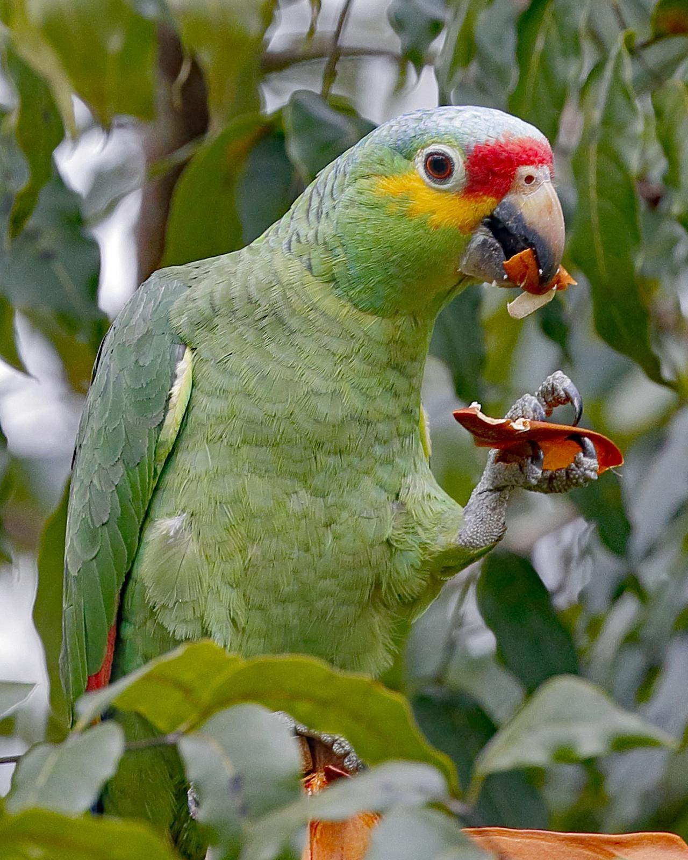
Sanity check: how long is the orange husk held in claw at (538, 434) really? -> 0.054 m
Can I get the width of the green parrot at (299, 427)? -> 0.148 m
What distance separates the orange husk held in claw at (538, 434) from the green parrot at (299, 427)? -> 0.083 m
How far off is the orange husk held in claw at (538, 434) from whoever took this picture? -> 0.515 m
